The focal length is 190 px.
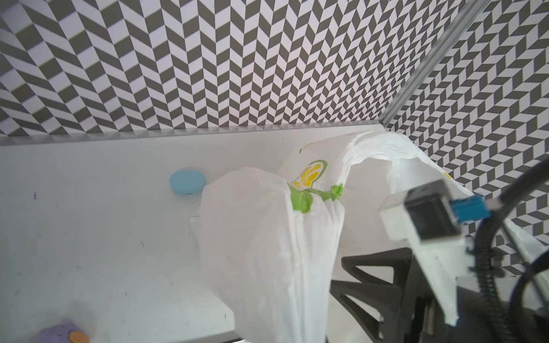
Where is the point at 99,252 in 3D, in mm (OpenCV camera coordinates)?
(-291, 99, 289)

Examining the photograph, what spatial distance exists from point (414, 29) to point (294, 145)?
0.391 m

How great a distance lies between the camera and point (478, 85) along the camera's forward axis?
50.2cm

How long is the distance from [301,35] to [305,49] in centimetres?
3.2

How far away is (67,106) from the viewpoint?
13.45 inches

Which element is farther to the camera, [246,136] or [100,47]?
[246,136]

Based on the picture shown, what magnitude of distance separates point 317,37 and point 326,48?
0.114 ft

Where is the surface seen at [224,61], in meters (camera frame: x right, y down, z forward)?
(-0.126, -0.222, 0.370)

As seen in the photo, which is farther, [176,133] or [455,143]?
[455,143]

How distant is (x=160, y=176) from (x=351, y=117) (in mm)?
585

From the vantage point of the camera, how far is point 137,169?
36.6 centimetres

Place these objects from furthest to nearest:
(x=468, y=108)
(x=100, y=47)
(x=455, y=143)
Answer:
(x=455, y=143)
(x=468, y=108)
(x=100, y=47)

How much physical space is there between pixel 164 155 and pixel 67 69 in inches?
6.88

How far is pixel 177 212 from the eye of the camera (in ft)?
1.144

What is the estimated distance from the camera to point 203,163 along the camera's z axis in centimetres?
40.7

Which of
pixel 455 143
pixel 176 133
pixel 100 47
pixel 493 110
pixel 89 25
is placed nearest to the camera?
pixel 89 25

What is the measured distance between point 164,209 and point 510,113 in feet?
2.628

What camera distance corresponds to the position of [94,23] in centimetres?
27.3

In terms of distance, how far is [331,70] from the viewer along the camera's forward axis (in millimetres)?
477

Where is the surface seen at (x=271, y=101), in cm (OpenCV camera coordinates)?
(-4.6, -19.4, 48.7)

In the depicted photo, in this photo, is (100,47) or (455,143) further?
(455,143)

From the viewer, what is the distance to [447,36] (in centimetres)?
50.8

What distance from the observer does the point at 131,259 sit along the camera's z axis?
29.6 cm
